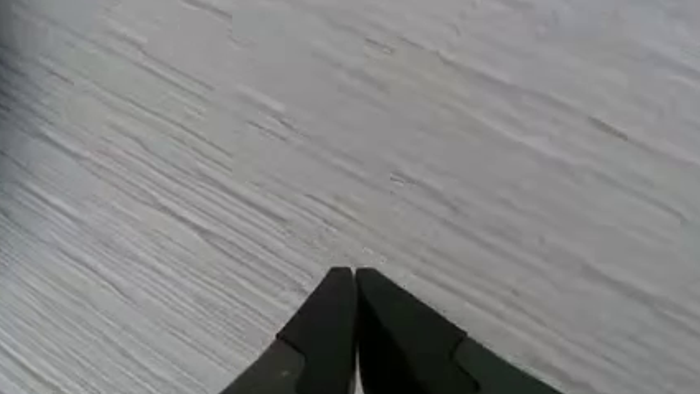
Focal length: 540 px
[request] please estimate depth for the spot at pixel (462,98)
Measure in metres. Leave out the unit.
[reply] 0.150
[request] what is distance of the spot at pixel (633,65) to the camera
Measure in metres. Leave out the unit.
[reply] 0.140
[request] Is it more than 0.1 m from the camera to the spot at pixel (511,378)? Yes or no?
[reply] No.
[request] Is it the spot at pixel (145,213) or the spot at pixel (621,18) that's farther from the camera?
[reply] spot at pixel (145,213)
